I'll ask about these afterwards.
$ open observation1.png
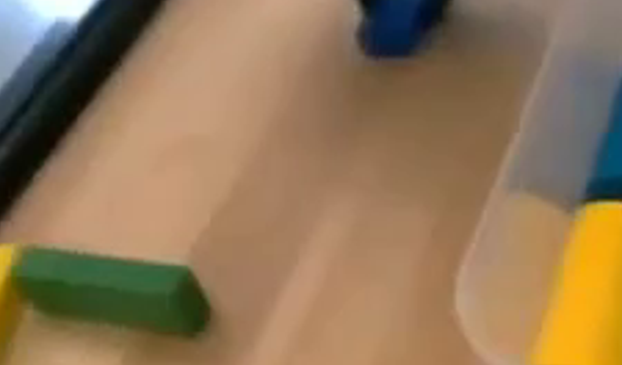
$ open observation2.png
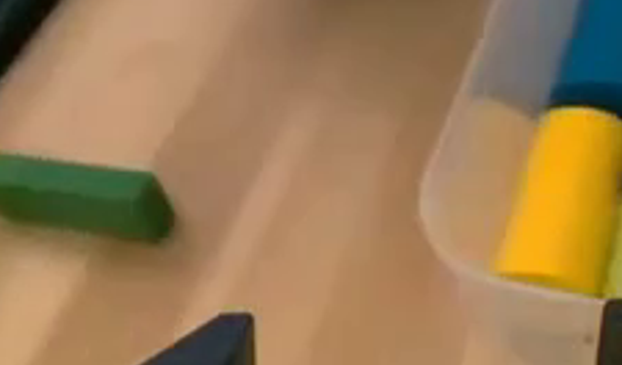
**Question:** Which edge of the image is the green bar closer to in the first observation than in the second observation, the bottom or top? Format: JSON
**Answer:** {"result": "bottom"}

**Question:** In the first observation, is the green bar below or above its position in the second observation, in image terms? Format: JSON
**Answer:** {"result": "below"}

